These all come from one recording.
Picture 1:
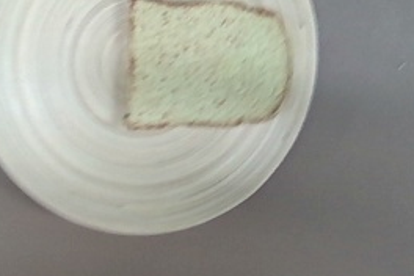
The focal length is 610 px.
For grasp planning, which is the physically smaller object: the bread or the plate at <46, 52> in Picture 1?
bread
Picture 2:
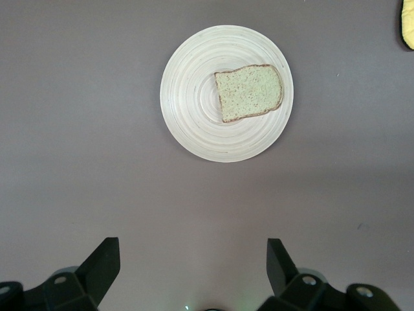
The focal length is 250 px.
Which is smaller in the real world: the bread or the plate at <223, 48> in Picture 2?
bread
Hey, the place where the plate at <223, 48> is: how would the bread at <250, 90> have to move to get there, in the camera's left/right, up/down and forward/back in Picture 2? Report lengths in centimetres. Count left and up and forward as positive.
[6.1, 9.6, 0.2]
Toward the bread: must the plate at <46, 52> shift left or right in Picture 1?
right
